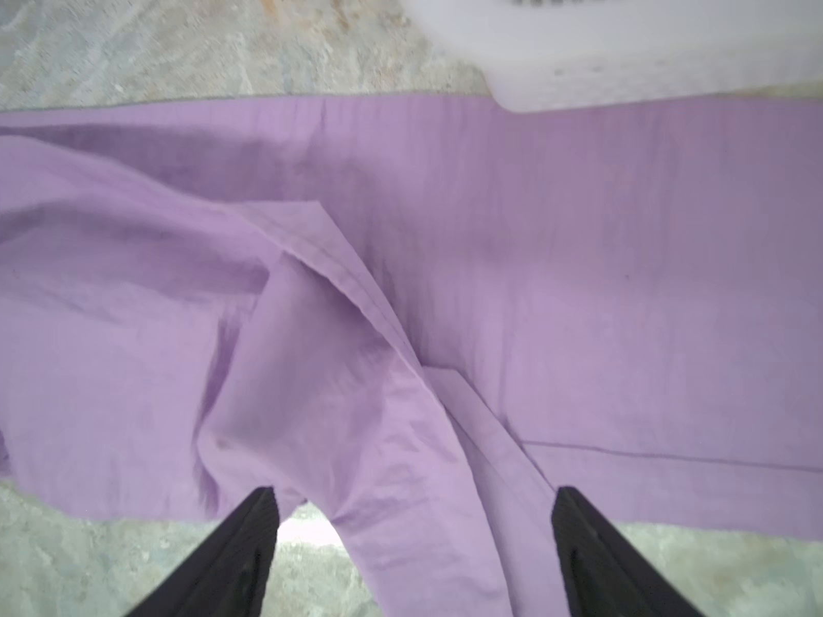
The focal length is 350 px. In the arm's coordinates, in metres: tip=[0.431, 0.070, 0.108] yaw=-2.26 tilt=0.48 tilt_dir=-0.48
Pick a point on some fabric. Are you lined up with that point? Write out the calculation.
Fabric: at (238, 284)
Going straight down, the gripper lands at: (442, 412)
Offset right in the picture ≈ -0.114 m
Offset up in the picture ≈ 0.064 m
Picture right, in the arm's axes = (cos(yaw), sin(yaw)) = (cos(-2.26), sin(-2.26)) = (-0.636, -0.772)
Picture up, in the arm's axes = (-sin(yaw), cos(yaw)) = (0.772, -0.636)
Move = offset right × picture right + offset up × picture up = -0.114 × (-0.636, -0.772) + 0.064 × (0.772, -0.636) = (0.122, 0.047) m
New position = tip + move = (0.431, 0.070) + (0.122, 0.047) = (0.553, 0.117) m
Length of the move = √(0.122² + 0.047²) = 0.131 m
Lined up (within 0.02 m)? 0.131 ≥ 0.02, so no
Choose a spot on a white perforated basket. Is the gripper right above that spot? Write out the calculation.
White perforated basket: at (557, 54)
Going straight down, the gripper lands at: (442, 412)
Offset right in the picture ≈ 0.033 m
Offset up in the picture ≈ 0.108 m
Picture right, in the arm's axes = (cos(yaw), sin(yaw)) = (cos(-2.26), sin(-2.26)) = (-0.636, -0.772)
Picture up, in the arm's axes = (-sin(yaw), cos(yaw)) = (0.772, -0.636)
Move = offset right × picture right + offset up × picture up = 0.033 × (-0.636, -0.772) + 0.108 × (0.772, -0.636) = (0.062, -0.094) m
New position = tip + move = (0.431, 0.070) + (0.062, -0.094) = (0.493, -0.024) m
Length of the move = √(0.062² + (-0.094)²) = 0.113 m
Lined up (within 0.02 m)? 0.113 ≥ 0.02, so no
